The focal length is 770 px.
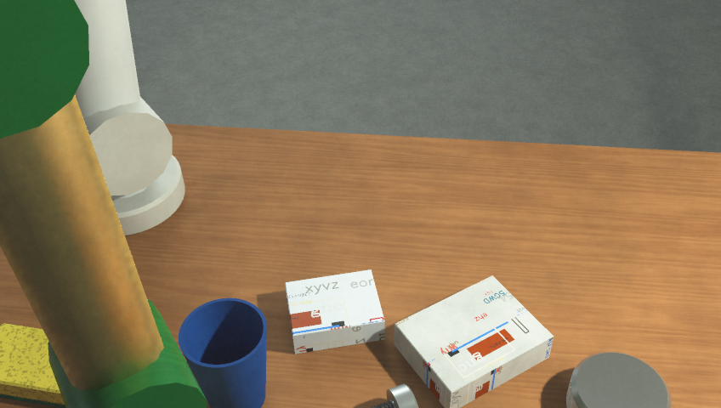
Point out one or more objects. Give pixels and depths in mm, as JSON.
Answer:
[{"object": "box", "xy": [472, 342], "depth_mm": 712}]

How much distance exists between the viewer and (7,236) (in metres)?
0.389

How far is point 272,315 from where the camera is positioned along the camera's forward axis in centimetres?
78.6

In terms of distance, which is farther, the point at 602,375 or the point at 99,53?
the point at 99,53

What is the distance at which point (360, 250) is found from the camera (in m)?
0.853

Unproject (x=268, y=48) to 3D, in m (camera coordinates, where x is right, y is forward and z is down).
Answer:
(-0.322, 2.686, -0.545)

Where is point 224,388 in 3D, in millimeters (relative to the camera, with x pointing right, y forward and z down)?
(-115, 650, 156)

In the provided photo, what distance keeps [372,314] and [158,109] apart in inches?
72.54

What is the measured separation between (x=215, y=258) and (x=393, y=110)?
159.9cm

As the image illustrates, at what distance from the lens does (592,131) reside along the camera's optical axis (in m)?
2.279

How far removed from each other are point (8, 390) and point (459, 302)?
0.429 m

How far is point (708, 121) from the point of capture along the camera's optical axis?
7.554 feet

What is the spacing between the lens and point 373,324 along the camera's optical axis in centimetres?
74.0

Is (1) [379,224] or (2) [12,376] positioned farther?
(1) [379,224]

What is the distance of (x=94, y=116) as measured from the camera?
31.36 inches

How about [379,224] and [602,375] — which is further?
[379,224]

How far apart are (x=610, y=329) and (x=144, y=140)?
52.2 centimetres

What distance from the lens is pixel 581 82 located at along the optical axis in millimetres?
2473
